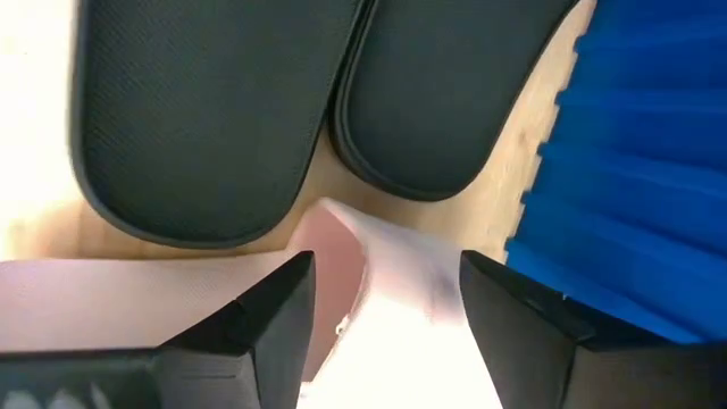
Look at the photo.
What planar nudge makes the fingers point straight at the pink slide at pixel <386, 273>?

4 millimeters left and 1 millimeter down

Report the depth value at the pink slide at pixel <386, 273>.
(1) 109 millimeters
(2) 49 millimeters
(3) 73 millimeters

(1) 109 millimeters

